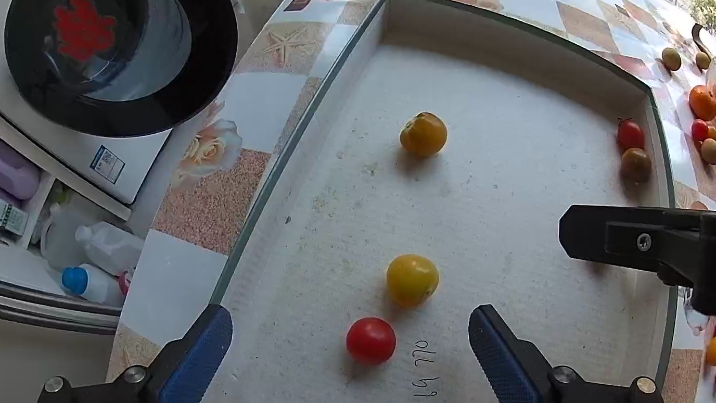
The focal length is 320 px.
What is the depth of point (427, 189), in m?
0.160
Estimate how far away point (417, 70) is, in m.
0.191
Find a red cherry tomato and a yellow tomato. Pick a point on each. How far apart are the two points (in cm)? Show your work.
Red cherry tomato: pixel (371, 340), depth: about 11.9 cm
Yellow tomato: pixel (412, 275), depth: about 12.6 cm
Gap in the image plane: about 3.0 cm
Depth gap = 12.6 - 11.9 = 0.7 cm
Total distance = sqrt(gap in the image plane^2 + depth gap^2) = sqrt(3.0^2 + 0.7^2) = 3.1 cm
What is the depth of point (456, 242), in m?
0.148
